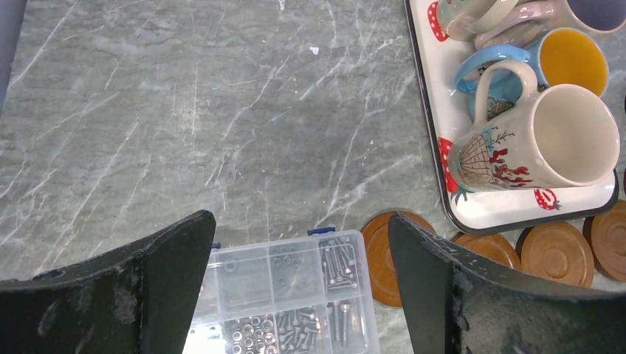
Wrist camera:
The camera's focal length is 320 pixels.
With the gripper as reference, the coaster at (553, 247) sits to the right.
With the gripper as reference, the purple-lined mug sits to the right.
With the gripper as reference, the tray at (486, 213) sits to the right.
